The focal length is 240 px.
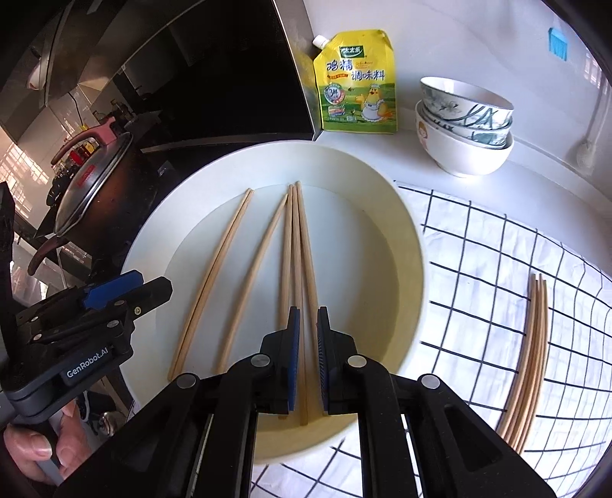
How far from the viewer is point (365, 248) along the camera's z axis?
0.683 ft

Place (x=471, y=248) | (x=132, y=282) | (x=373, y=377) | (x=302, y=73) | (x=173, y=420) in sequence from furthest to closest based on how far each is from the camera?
1. (x=302, y=73)
2. (x=471, y=248)
3. (x=132, y=282)
4. (x=373, y=377)
5. (x=173, y=420)

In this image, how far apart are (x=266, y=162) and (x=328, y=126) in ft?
0.574

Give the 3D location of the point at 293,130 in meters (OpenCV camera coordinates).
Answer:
(-0.023, -0.217, 0.347)

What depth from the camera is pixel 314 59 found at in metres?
0.259

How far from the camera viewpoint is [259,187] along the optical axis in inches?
10.77

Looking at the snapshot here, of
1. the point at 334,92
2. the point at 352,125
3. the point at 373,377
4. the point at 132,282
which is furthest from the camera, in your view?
the point at 352,125

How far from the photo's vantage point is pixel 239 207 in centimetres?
26.3

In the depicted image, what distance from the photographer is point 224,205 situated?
10.91 inches

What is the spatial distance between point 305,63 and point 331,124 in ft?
0.385

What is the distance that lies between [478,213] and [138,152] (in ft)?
1.445

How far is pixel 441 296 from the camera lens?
0.632 feet

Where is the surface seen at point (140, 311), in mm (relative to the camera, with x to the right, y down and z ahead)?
(-103, 31, 116)

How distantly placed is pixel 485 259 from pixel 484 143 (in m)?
0.124

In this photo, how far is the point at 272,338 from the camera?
97 mm

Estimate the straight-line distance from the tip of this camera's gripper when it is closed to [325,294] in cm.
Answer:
6.9

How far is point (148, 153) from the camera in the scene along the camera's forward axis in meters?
0.548

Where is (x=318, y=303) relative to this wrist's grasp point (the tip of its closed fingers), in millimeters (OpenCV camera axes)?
(8, -1, 65)

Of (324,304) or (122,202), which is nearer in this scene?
(324,304)

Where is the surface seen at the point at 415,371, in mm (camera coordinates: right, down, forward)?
(92, 93, 169)

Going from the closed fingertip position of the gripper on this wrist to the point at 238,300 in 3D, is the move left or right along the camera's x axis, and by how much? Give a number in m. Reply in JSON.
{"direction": "left", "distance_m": 0.066}

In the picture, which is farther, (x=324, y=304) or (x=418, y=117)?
(x=418, y=117)

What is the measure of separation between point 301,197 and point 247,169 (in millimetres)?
73

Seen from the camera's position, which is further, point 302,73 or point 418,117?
point 302,73

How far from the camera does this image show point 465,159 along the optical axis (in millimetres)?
200

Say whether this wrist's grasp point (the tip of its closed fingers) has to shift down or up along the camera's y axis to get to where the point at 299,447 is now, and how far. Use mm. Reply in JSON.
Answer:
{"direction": "down", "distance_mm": 67}

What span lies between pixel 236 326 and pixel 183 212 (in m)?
0.157
